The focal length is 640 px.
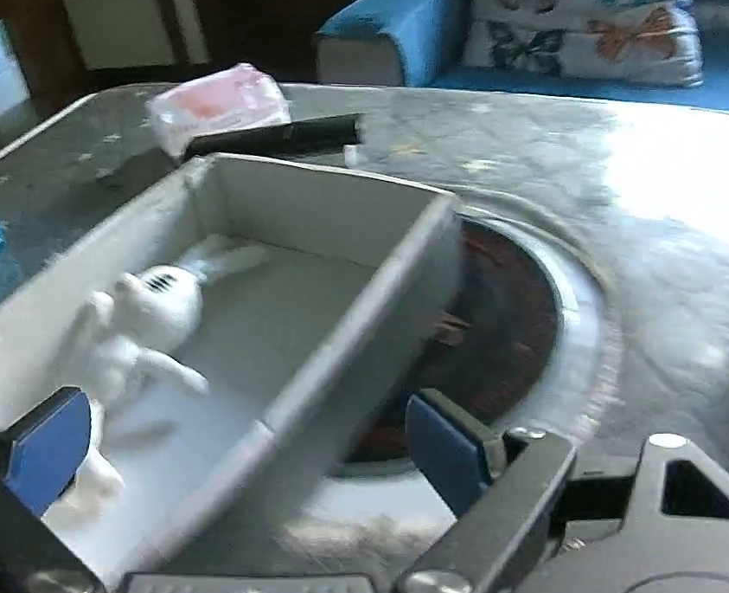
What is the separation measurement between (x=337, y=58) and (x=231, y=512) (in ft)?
4.21

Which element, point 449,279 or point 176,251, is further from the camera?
point 176,251

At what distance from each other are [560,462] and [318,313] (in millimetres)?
317

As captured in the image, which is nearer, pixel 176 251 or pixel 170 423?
pixel 170 423

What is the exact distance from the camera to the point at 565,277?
1.331ft

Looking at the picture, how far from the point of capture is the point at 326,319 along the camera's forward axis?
394mm

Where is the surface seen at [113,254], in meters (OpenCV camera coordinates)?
(-0.160, -0.026, 0.389)

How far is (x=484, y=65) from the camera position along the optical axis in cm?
154.1

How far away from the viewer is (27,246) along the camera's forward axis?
1.721ft

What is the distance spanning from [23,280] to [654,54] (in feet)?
4.66

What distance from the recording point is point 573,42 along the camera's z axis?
1.43 meters

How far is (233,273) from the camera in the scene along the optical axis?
0.41 meters

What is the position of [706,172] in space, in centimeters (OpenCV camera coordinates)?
(28.5, -9.3, 47.0)

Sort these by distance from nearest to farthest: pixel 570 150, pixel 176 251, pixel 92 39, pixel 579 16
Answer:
pixel 176 251 < pixel 570 150 < pixel 579 16 < pixel 92 39

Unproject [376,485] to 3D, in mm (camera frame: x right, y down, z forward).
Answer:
(8, 91, 305)

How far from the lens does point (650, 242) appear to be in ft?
1.36

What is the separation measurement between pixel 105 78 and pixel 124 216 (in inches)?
111.38

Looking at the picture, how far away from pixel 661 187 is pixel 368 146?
26.2cm

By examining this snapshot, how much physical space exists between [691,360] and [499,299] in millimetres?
127

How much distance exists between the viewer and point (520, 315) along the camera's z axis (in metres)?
0.39

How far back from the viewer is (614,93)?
4.436ft

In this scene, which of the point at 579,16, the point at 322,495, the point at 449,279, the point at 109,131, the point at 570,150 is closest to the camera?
the point at 322,495

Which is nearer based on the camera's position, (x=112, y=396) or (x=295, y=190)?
(x=112, y=396)
